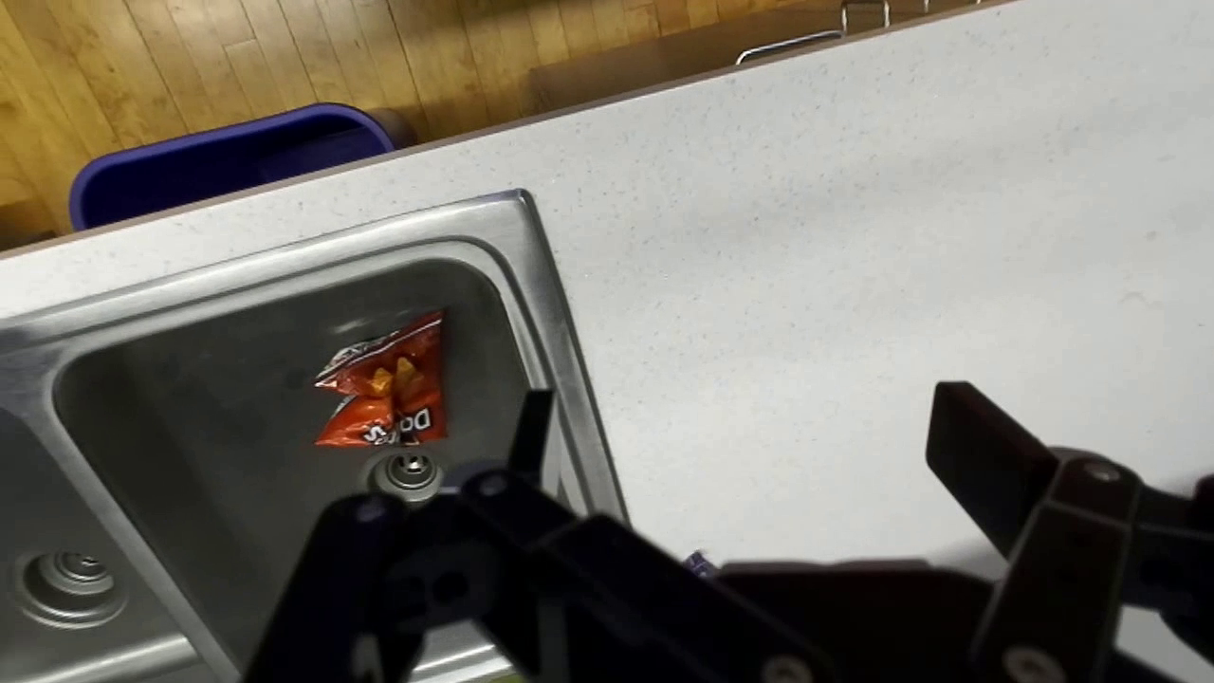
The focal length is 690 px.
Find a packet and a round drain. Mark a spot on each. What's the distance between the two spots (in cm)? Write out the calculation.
Packet: pixel (385, 371), depth ≈ 63.7 cm
Round drain: pixel (69, 594), depth ≈ 76.1 cm
Difference in the image plane ≈ 46.3 cm
Depth difference = 76.1 - 63.7 = 12.4 cm
Total distance = √(difference in the image plane² + depth difference²) = √(46.3² + 12.4²) = 47.9 cm
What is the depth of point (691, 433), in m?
0.645
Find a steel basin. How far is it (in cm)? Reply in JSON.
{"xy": [171, 480], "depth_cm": 65.4}
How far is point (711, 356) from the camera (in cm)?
61.3
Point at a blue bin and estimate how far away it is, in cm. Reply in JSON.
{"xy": [187, 169], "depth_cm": 90.5}
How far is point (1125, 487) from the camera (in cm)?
10.7
